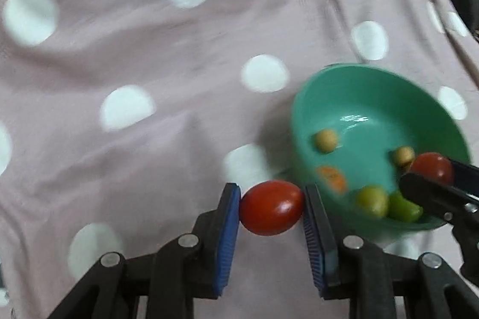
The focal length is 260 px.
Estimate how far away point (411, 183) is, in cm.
13.2
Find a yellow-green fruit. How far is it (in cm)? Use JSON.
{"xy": [371, 198], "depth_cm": 23.6}
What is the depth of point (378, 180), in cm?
28.8
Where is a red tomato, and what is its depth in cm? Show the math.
Position in the image: (272, 206)
Edge pixels: (271, 180), (271, 235)
Size in the image = 235 - 180 = 55 px
True size: about 2.5 cm
Depth = focal length * true size / size in the image = 260 * 2.5 / 55 = 11.8 cm
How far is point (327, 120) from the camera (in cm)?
32.0
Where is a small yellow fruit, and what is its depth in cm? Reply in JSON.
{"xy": [326, 138], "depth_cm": 29.5}
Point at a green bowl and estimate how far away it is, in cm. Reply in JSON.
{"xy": [376, 111], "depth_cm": 33.9}
